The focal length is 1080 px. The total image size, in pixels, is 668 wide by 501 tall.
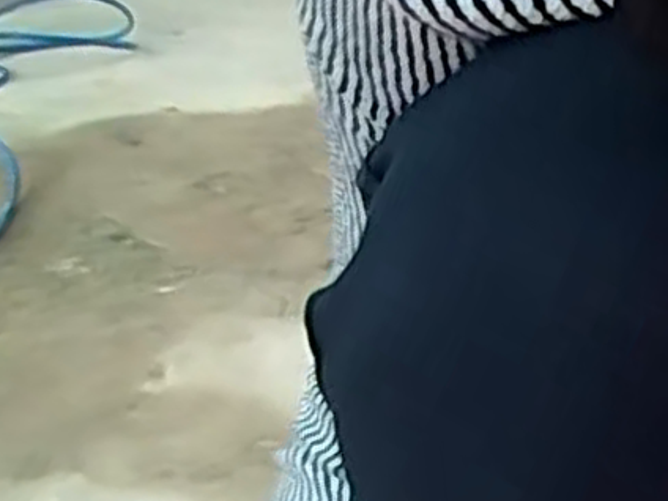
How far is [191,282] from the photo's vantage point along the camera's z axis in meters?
0.92

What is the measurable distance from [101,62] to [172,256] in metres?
0.64

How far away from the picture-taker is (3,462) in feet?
2.38

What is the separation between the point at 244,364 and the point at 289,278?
0.406 feet

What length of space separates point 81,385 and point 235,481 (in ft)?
0.54

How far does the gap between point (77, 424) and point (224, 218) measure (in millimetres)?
333

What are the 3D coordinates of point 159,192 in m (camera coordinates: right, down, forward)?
(-0.175, -0.056, 1.090)

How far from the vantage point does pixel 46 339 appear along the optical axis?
2.845 feet

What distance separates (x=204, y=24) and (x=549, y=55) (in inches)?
62.85

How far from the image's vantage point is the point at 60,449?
73.4cm

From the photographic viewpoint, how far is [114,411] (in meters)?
0.76

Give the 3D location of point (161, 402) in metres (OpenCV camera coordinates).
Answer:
(-0.125, 0.110, 0.771)

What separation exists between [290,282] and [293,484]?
20.97 inches

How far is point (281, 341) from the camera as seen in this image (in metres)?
0.83

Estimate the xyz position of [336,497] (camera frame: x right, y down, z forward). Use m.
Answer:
(0.001, 0.085, 0.363)

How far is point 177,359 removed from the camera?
81.2cm

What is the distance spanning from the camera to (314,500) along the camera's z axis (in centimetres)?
36.8

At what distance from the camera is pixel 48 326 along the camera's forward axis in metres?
0.89
